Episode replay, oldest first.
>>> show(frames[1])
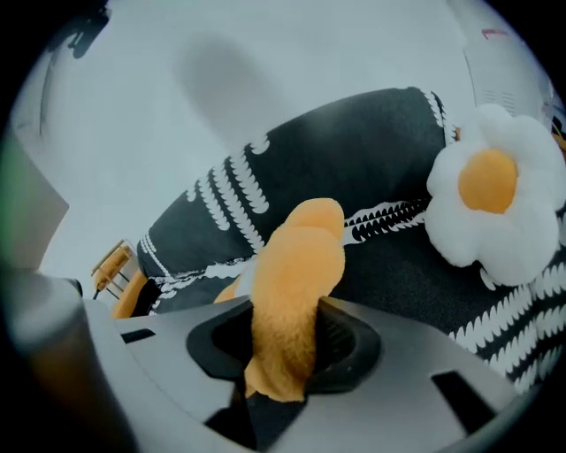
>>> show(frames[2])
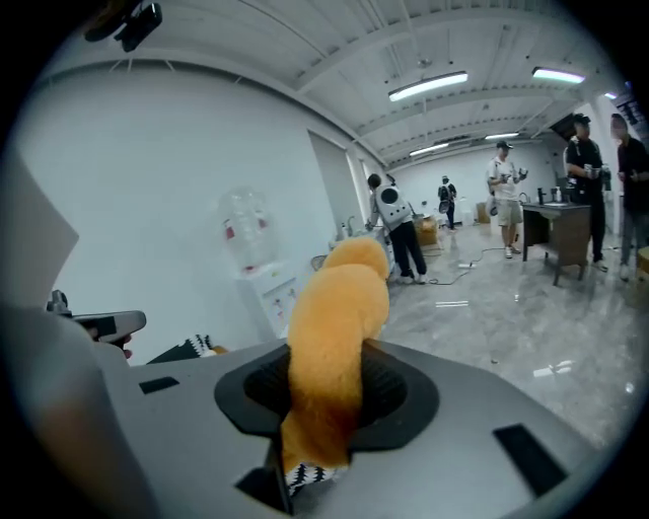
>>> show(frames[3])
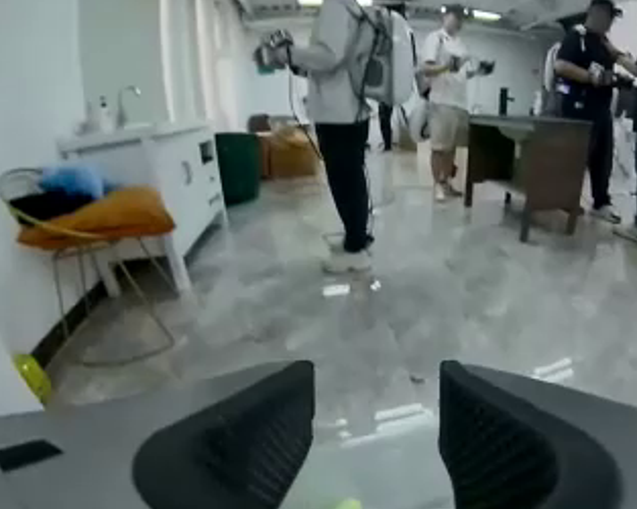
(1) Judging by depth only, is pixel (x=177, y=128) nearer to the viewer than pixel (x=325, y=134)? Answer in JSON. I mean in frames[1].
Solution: {"value": false}
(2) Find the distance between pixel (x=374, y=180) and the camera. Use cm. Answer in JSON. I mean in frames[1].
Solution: {"value_cm": 27.1}
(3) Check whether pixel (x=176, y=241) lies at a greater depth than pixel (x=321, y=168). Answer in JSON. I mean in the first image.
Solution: {"value": true}
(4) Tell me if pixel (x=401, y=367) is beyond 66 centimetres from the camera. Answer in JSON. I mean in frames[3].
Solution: {"value": true}
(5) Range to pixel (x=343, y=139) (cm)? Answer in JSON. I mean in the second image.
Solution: {"value_cm": 274.8}
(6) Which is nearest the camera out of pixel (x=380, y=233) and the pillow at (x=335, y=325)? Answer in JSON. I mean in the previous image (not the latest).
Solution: {"value": "pillow at (x=335, y=325)"}
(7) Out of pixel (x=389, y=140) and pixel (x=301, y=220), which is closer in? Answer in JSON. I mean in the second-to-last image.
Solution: {"value": "pixel (x=301, y=220)"}
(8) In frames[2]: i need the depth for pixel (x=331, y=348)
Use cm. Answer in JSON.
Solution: {"value_cm": 8.1}
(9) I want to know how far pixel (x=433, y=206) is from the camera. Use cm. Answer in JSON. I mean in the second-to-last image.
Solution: {"value_cm": 447.9}
